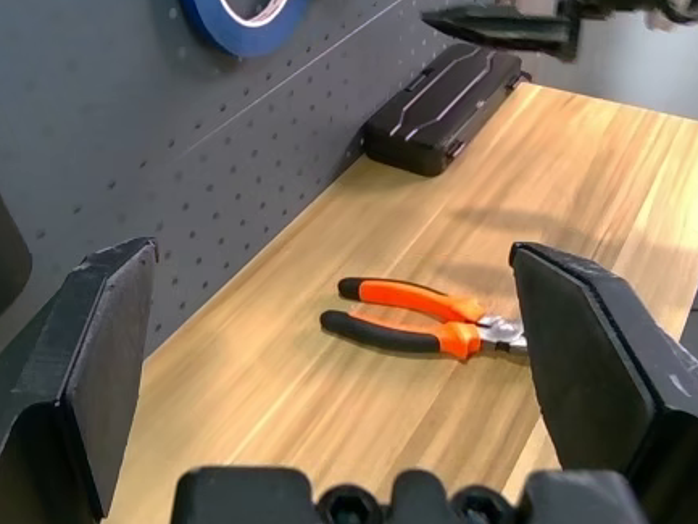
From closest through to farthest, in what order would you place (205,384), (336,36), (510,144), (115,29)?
(115,29) < (205,384) < (336,36) < (510,144)

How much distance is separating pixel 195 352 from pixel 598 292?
364mm

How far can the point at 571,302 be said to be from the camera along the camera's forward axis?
0.103 metres

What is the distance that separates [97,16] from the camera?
0.987 ft

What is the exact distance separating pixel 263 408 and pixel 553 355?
31.0 centimetres

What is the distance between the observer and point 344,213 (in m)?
0.532

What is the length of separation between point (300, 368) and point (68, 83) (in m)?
0.224

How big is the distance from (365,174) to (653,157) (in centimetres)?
25.5

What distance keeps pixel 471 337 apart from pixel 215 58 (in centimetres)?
23.8

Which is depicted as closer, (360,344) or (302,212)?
(360,344)

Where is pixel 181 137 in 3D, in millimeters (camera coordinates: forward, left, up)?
(383, 105, 78)

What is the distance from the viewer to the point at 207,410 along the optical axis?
396 mm

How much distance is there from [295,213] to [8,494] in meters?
0.460

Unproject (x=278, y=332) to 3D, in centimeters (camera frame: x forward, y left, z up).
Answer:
(44.0, 5.0, -4.9)

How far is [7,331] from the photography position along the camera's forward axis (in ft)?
1.053

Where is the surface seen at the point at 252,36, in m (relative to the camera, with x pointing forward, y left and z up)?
(0.382, 0.060, 0.140)

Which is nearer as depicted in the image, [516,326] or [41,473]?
[41,473]

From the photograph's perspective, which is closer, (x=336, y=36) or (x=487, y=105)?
(x=336, y=36)

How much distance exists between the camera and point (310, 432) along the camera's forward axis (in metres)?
0.383

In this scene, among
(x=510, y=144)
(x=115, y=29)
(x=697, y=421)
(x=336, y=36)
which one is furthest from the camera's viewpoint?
(x=510, y=144)

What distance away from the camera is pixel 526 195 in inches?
21.44

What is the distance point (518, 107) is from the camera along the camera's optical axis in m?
0.652

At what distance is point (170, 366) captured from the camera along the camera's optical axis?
42.2 centimetres
